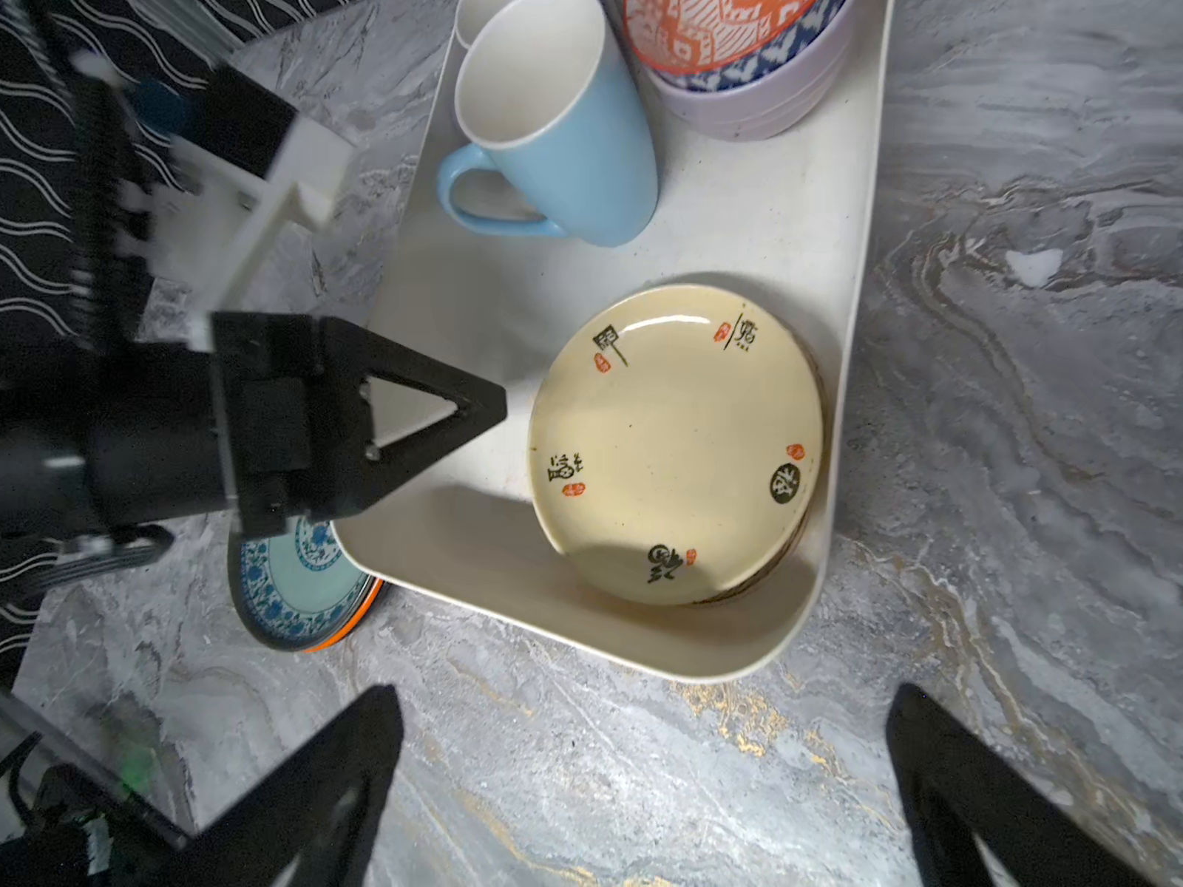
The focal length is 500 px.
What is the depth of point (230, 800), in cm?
34.9
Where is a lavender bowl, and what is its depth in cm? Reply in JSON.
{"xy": [753, 112], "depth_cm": 24.5}
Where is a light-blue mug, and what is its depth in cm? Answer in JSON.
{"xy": [590, 179], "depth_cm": 25.6}
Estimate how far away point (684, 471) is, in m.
0.267
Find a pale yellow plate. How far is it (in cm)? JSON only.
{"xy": [679, 414], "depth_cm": 27.6}
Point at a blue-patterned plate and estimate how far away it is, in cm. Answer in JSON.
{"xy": [304, 596], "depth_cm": 34.1}
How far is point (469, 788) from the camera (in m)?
0.281
